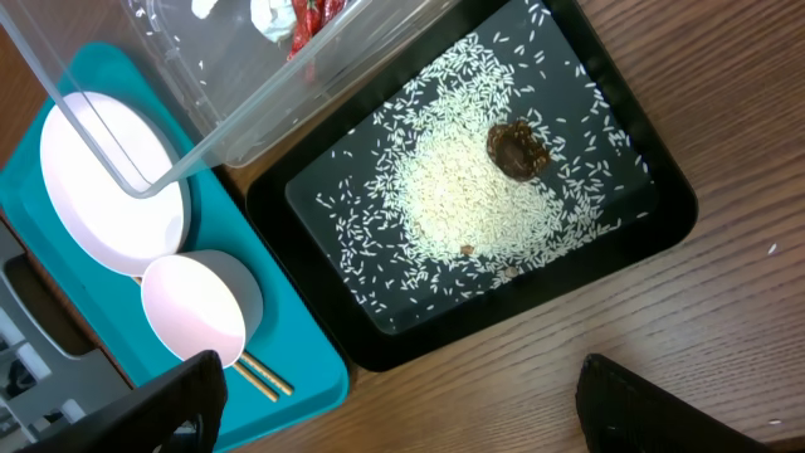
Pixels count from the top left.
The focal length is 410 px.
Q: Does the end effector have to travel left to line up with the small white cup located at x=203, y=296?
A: Yes.
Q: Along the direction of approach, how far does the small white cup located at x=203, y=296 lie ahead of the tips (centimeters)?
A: 27.6 cm.
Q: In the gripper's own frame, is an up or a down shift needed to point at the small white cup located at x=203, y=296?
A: Down.
